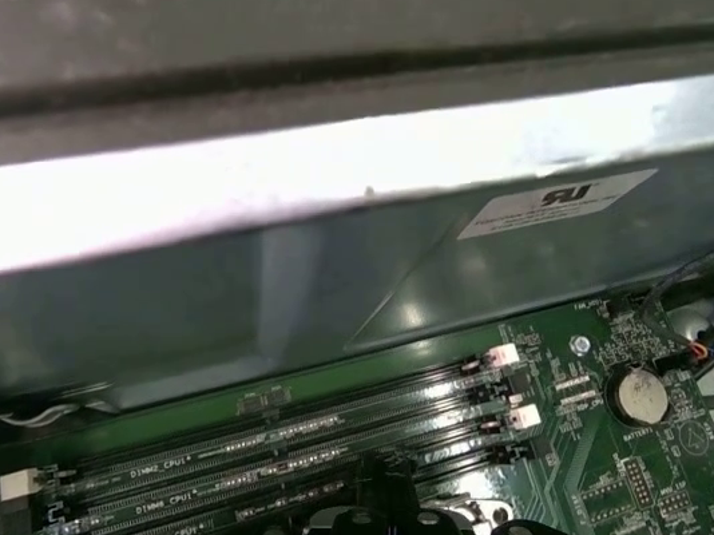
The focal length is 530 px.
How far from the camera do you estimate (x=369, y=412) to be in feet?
0.583

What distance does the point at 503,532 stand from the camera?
99 millimetres

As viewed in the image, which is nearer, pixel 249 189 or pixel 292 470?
pixel 249 189

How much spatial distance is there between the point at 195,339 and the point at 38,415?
0.061 metres

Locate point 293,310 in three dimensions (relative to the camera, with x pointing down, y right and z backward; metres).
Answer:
(0.009, -0.013, -0.110)

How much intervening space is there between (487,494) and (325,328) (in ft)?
0.300

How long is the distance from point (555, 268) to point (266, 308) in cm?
7.7

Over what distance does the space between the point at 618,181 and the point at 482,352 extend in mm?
113

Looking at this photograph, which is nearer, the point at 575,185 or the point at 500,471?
the point at 575,185

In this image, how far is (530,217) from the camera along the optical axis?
0.091m

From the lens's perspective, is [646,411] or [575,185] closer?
[575,185]

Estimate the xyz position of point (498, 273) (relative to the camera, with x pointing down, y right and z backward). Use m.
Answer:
(0.001, 0.033, -0.126)

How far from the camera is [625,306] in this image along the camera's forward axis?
0.697ft

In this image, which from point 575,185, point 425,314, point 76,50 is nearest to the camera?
point 76,50

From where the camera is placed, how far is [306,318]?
0.393 ft

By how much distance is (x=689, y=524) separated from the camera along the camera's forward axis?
187mm

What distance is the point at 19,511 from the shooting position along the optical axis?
5.38 inches

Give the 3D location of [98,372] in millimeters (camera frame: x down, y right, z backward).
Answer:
(25, -62, -124)

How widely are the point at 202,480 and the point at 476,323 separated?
0.351 feet

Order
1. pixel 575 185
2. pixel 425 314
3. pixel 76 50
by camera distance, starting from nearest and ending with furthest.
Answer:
pixel 76 50 < pixel 575 185 < pixel 425 314

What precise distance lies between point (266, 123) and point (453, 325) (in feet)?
0.523

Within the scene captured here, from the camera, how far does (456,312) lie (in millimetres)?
163

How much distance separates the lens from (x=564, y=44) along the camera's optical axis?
4.2 centimetres
